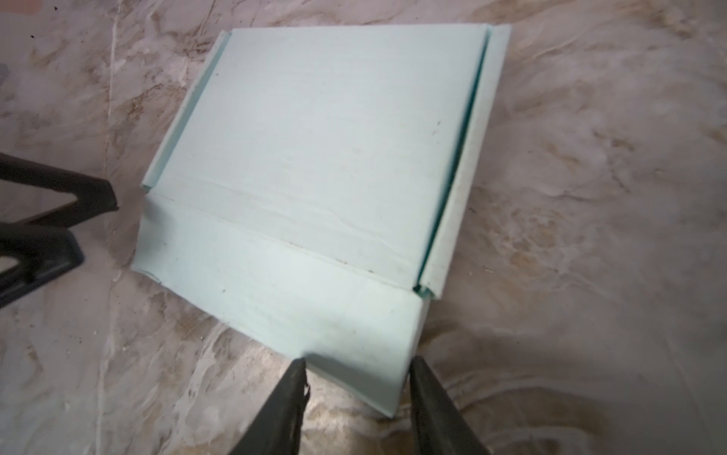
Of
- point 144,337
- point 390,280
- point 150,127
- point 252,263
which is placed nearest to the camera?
point 390,280

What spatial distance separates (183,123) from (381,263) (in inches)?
5.39

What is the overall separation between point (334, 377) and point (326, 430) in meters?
0.043

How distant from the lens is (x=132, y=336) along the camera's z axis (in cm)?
16.3

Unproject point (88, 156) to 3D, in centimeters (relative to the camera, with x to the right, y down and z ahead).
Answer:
(-25.0, -6.0, 23.8)

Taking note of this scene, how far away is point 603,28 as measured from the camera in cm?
12.8

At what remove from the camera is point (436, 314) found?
114 mm

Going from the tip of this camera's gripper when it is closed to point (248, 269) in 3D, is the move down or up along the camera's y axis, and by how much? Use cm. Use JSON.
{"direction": "up", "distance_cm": 3.3}

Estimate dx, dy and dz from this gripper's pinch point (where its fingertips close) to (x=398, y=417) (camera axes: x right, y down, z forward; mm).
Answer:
(18, 25, 13)

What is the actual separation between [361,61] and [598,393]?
154 millimetres

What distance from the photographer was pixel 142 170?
0.680ft

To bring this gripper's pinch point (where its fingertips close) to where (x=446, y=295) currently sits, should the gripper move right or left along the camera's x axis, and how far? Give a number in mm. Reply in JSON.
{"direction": "right", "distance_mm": 41}

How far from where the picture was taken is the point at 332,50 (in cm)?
12.4

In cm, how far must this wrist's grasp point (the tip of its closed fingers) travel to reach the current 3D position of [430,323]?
4.0

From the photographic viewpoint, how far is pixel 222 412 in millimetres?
131

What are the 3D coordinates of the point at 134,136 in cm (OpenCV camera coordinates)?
(-19.5, -7.2, 22.5)

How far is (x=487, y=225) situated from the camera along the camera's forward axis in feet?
0.387

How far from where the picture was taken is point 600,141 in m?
0.114

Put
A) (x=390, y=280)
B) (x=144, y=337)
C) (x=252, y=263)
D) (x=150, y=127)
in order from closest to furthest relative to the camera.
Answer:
(x=390, y=280) → (x=252, y=263) → (x=144, y=337) → (x=150, y=127)

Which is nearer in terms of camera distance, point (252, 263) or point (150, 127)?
point (252, 263)

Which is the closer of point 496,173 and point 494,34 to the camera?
point 494,34

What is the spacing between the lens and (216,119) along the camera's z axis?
0.136 metres

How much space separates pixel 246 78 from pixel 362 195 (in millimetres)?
98

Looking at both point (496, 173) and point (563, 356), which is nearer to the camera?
point (563, 356)

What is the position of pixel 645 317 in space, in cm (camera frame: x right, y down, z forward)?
(10.5, 3.2, 9.3)

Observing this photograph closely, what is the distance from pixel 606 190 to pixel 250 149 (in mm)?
158

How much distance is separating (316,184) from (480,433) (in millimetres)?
111
